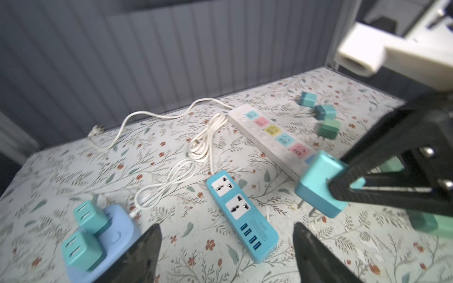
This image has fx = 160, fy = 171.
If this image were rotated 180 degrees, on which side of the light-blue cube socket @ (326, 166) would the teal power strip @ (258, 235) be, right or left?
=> right
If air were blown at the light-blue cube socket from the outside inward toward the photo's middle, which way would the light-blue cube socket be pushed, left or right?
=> left
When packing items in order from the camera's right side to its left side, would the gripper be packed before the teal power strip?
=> no
